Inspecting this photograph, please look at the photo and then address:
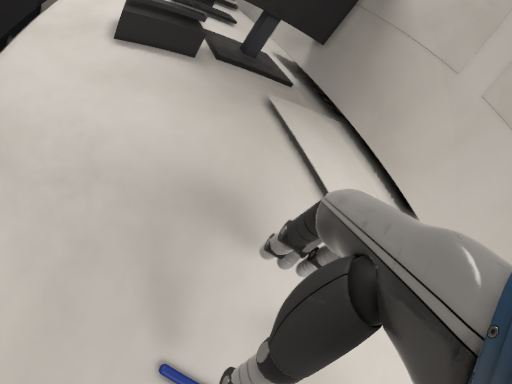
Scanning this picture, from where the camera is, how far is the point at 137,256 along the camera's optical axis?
26.6 centimetres

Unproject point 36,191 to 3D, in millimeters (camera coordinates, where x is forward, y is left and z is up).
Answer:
(231, 268, 1)

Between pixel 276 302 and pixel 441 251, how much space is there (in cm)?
29.3

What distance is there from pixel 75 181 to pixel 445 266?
1.189ft

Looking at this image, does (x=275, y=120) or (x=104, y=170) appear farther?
(x=275, y=120)

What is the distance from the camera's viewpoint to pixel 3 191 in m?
0.200

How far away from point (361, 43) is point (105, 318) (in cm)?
109.2

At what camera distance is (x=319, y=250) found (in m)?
0.259

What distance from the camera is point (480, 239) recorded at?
19.87 inches

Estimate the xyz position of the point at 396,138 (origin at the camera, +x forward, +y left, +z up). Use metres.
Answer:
(0.733, -0.458, 0.174)

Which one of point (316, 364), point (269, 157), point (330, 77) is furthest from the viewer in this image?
point (330, 77)

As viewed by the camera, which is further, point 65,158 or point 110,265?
point 65,158

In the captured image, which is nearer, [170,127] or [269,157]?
[170,127]

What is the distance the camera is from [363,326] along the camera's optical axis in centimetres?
8.6

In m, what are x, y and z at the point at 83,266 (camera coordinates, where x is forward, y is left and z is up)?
(0.222, 0.184, -0.080)

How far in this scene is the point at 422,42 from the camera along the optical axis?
0.623 m

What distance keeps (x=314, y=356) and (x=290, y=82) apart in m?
1.034

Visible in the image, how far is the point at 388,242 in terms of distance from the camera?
0.089 m

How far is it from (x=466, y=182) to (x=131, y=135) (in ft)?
2.684

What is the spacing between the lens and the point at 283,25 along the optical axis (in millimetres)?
1175

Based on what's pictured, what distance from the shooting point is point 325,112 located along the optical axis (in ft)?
3.397

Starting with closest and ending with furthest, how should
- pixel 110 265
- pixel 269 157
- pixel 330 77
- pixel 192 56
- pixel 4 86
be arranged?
pixel 110 265, pixel 4 86, pixel 269 157, pixel 192 56, pixel 330 77

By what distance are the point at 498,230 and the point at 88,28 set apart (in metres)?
1.272
